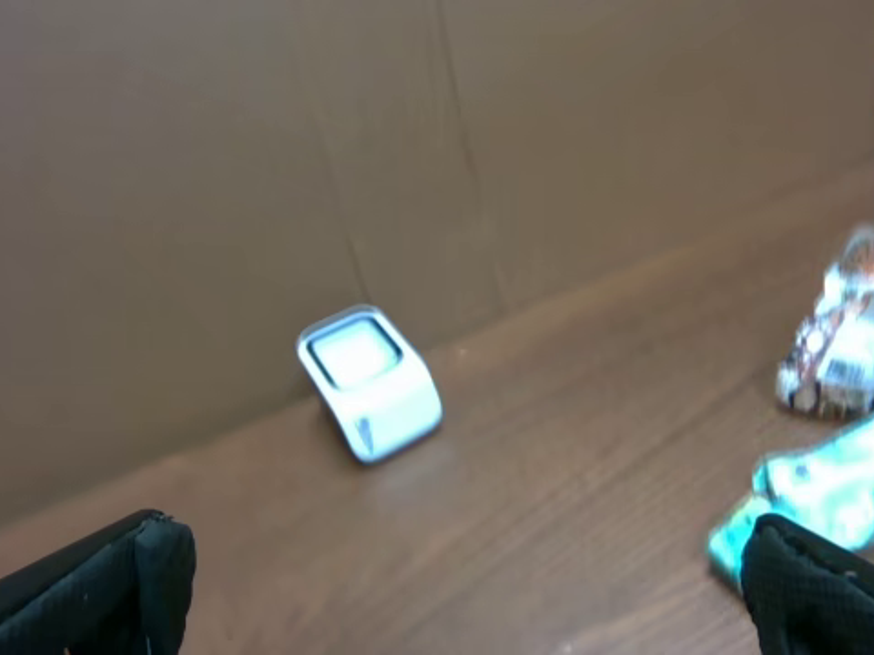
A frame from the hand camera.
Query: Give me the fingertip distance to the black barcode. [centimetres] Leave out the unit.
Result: 43.8
